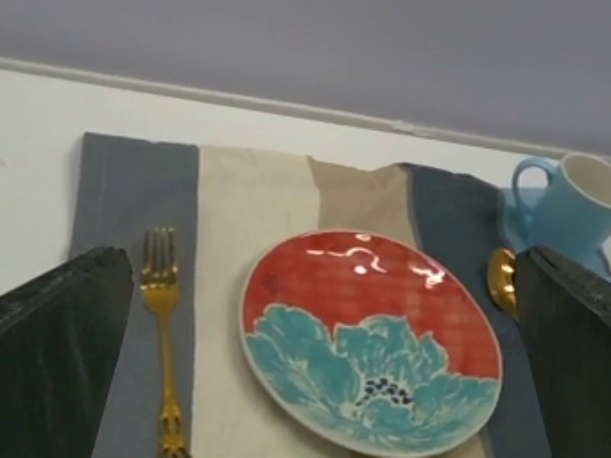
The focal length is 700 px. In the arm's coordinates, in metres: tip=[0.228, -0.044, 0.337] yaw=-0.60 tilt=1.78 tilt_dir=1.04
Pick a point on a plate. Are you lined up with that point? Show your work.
Plate: at (366, 339)
Where the gripper would land if it went straight down: below the image
Offset right in the image ≈ 0.127 m
Offset up in the image ≈ 0.258 m
Image right, in the arm's axes = (cos(yaw), sin(yaw)) = (cos(-0.60), sin(-0.60)) = (0.825, -0.565)
Image up, in the arm's axes = (-sin(yaw), cos(yaw)) = (0.565, 0.825)
Move = offset right × image right + offset up × image up = 0.127 × (0.825, -0.565) + 0.258 × (0.565, 0.825) = (0.251, 0.141) m
Goal = tip + move = (0.228, -0.044) + (0.251, 0.141) = (0.479, 0.097) m
Distance to move = √(0.251² + 0.141²) = 0.288 m
Lined up (within 0.02 m)? 0.288 ≥ 0.02, so no
